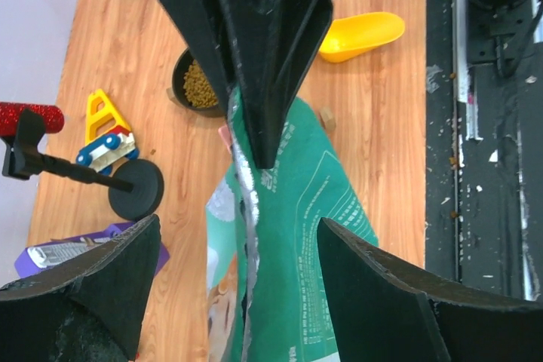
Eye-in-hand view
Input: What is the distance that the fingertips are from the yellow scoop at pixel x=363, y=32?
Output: Roughly 407 mm.
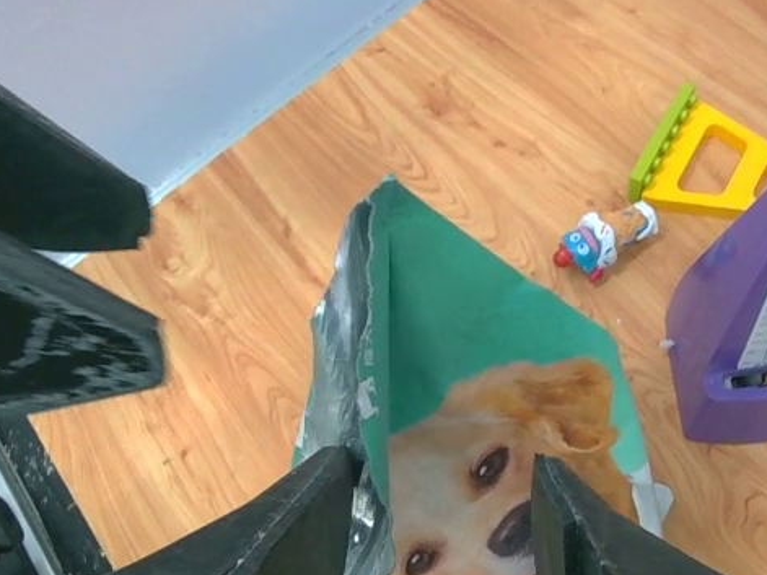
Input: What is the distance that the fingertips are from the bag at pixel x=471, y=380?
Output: Roughly 38 mm.
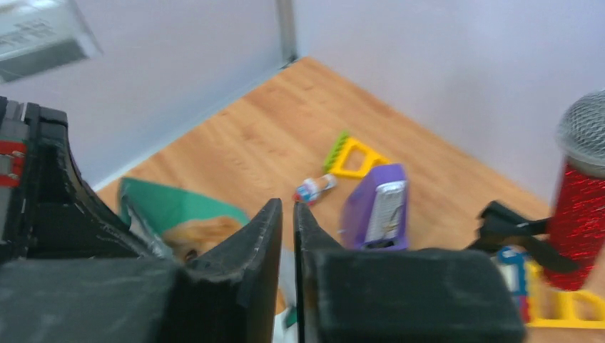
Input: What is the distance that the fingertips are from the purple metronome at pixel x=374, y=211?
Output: Roughly 259 mm.
